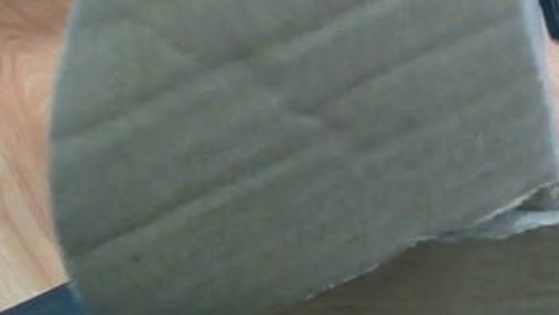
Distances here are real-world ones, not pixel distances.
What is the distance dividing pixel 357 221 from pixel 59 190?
3.2cm

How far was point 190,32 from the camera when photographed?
68 mm

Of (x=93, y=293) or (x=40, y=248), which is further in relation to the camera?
(x=40, y=248)

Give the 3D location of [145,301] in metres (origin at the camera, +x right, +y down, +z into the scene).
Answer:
(-0.015, 0.016, 0.082)

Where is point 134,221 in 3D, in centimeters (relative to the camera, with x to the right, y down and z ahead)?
(-1.5, 0.7, 7.7)

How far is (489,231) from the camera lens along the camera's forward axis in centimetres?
8.4

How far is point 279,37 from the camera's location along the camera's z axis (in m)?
0.07

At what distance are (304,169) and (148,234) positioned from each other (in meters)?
0.02

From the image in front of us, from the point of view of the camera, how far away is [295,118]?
71 mm

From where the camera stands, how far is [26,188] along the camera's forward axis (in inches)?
12.29

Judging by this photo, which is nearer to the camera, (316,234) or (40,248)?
(316,234)

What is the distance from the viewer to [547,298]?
0.299ft

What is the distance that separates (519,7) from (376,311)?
51 millimetres

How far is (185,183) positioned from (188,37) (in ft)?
0.05

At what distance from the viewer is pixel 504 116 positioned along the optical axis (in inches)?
2.86

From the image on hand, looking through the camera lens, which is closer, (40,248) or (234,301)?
(234,301)

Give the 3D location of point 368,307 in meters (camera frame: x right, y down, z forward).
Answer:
(0.013, 0.022, 0.098)

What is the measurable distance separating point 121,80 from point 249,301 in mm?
30

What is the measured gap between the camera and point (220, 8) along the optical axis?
67 millimetres

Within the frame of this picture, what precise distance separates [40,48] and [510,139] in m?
0.32

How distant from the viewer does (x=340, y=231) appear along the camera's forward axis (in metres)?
0.08
